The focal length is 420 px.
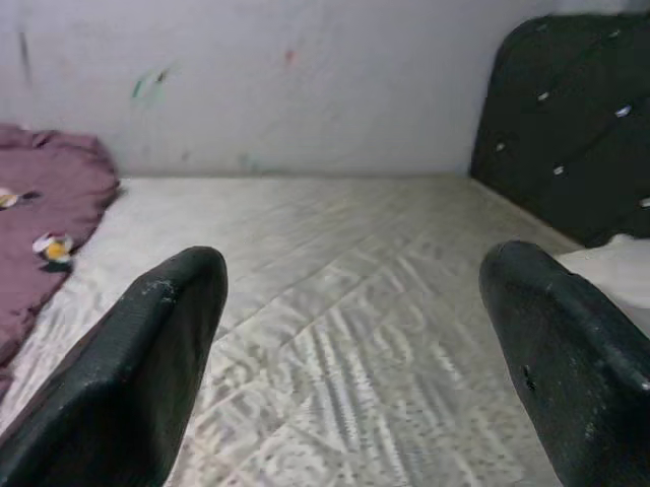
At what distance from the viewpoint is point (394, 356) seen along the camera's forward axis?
26.66 inches

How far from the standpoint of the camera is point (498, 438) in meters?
0.552

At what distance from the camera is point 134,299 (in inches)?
2.76

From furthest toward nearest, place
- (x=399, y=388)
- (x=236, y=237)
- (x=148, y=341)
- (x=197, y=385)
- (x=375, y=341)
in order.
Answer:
(x=236, y=237) > (x=375, y=341) > (x=399, y=388) > (x=197, y=385) > (x=148, y=341)

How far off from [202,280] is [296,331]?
649 millimetres

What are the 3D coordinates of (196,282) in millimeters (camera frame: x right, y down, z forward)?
(-25, 8, 81)

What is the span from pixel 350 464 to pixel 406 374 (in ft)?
0.596

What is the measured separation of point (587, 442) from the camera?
2.56 inches

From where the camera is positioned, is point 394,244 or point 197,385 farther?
point 394,244

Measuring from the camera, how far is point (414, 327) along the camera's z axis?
749 mm

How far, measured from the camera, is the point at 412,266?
0.943m

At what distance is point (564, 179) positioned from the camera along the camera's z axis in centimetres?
113.3

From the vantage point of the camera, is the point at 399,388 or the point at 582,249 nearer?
the point at 399,388

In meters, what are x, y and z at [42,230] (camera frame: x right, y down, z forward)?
(-0.613, -0.024, 0.894)

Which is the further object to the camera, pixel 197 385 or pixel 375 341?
pixel 375 341

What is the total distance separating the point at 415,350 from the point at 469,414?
136 millimetres

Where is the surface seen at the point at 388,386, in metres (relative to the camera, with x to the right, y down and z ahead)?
(0.093, 0.216, 0.620)

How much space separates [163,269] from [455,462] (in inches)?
21.60

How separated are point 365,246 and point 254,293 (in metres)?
0.324

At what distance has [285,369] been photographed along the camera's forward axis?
63.5cm

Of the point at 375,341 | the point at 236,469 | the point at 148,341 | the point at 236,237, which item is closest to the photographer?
the point at 148,341

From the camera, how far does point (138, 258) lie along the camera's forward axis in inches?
35.06

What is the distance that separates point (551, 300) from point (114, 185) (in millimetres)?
1252
